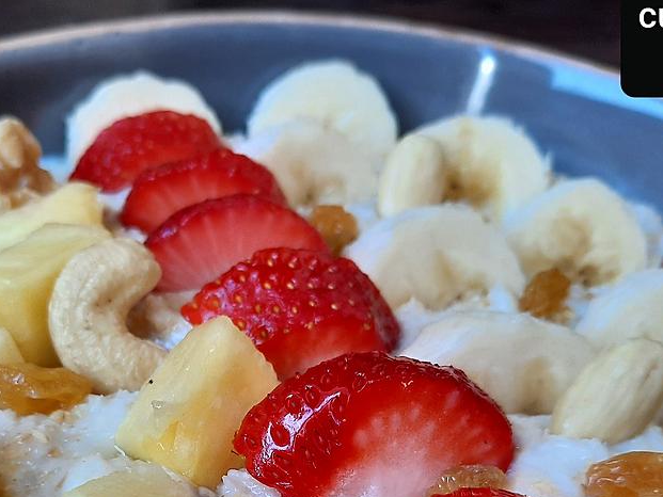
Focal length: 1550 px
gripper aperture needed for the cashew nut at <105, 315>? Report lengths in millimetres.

17 millimetres

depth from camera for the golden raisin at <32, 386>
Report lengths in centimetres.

20.8 centimetres

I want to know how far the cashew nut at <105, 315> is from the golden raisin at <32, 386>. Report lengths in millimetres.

17 millimetres

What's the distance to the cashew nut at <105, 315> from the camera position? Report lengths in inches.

8.6 inches

